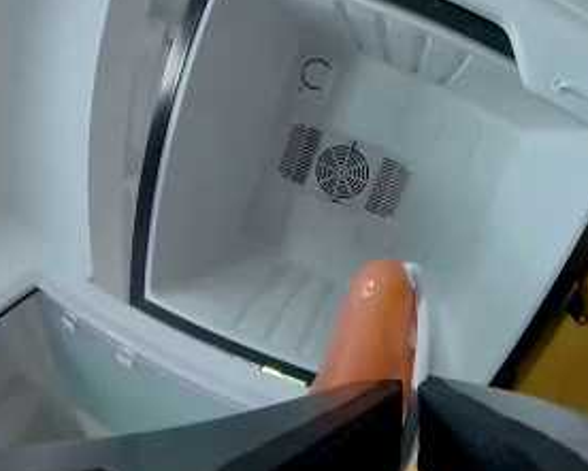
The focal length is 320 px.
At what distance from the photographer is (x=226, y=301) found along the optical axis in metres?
0.432

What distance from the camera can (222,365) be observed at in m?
1.417

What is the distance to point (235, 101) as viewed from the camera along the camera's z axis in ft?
1.276

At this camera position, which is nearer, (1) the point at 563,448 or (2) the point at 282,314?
(1) the point at 563,448

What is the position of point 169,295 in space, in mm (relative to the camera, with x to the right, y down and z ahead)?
(-155, 72, 415)

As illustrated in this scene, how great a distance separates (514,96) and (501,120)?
142 mm

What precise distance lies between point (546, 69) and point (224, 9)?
29.1cm

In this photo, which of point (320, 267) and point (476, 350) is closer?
point (476, 350)

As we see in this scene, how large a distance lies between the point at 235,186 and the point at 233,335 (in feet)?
0.700

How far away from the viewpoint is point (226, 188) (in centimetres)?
46.9

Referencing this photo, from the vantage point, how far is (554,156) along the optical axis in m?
0.289

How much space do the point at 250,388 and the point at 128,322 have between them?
24.52 inches

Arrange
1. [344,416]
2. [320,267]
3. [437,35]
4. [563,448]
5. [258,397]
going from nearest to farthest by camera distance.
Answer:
[563,448] → [344,416] → [437,35] → [320,267] → [258,397]

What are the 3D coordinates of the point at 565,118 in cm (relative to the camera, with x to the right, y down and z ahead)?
(26.7, -12.4, 23.5)

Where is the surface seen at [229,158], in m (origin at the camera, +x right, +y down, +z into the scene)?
(-0.088, -0.100, 0.440)

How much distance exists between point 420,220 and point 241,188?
28.3 cm

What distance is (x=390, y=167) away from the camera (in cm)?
46.9

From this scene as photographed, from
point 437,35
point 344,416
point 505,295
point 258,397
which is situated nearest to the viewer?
point 344,416

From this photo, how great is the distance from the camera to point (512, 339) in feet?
0.931

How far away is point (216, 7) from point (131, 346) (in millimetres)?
1482

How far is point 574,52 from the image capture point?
0.122 m

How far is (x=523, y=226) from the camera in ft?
1.063

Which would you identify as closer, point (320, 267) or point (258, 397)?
point (320, 267)
